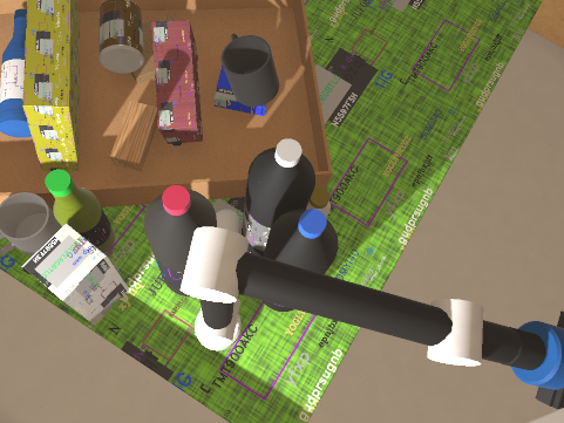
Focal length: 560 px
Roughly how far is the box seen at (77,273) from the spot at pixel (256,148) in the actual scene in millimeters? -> 406
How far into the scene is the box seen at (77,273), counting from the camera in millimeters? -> 694
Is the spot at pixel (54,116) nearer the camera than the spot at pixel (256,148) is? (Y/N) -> Y
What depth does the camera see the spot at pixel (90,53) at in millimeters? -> 1021
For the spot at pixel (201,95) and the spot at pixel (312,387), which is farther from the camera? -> spot at pixel (201,95)
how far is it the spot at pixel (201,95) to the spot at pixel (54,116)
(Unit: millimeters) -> 304
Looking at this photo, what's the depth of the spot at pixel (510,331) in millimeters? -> 592
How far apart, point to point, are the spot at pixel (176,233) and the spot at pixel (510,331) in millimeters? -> 382
